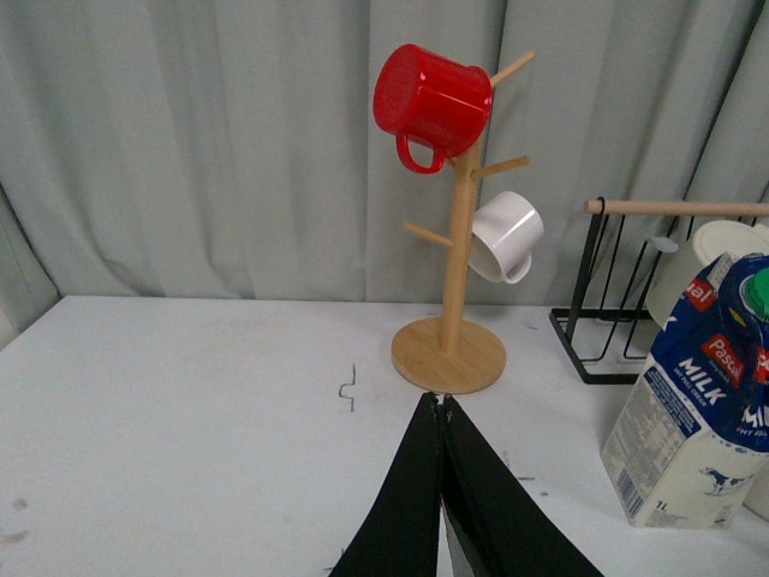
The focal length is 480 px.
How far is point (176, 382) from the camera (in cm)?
49.8
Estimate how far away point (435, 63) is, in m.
0.346
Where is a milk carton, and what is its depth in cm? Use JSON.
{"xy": [685, 451], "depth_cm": 31.4}
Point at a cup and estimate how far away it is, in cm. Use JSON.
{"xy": [430, 99], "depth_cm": 34.7}
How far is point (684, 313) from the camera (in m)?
0.350
